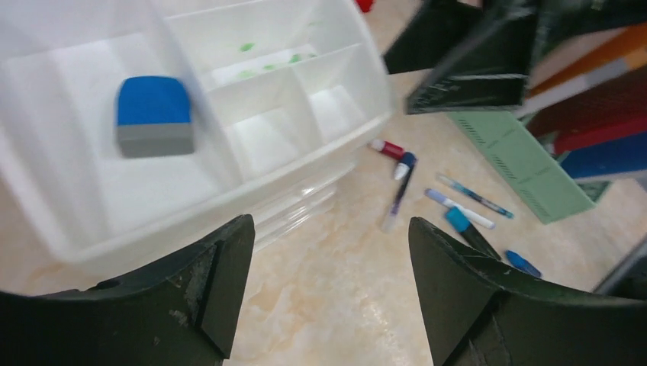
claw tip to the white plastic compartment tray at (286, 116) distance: 13.1 cm.
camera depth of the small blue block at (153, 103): 20.7 cm.
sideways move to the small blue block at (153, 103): Left: 11.1 cm.
